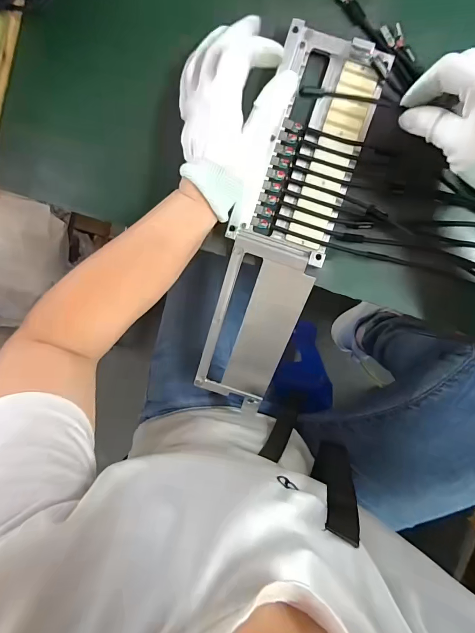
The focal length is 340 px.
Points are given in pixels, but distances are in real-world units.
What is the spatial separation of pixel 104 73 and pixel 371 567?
0.564 metres

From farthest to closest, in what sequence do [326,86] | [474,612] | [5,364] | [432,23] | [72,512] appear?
[432,23] → [326,86] → [5,364] → [474,612] → [72,512]

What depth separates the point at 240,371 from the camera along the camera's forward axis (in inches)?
16.35

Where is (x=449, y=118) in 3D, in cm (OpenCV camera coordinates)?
(16.7, -15.6, 26.9)

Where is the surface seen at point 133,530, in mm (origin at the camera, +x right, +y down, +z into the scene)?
(-62, 128, 204)

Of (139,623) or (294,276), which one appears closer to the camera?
(139,623)

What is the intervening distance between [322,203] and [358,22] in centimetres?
16.8

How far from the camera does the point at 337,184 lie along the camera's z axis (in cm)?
32.9

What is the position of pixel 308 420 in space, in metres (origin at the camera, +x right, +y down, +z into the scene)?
(0.103, 0.151, 0.496)

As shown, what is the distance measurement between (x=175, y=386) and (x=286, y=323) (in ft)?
0.729

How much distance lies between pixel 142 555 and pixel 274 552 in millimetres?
84

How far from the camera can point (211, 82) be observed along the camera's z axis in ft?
0.901

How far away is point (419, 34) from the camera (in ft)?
1.647

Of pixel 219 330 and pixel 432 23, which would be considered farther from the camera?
pixel 432 23

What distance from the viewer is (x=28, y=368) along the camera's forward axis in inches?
11.85

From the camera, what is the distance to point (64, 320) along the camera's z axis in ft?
1.040

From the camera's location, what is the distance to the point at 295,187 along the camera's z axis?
0.334 m

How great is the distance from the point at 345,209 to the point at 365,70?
0.125 meters

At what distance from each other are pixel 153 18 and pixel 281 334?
44.4cm

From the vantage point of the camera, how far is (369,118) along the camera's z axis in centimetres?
32.4

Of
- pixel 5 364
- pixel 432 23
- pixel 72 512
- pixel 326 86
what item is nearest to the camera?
pixel 72 512

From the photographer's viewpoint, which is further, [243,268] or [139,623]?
[243,268]

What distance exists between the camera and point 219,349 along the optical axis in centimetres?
40.4
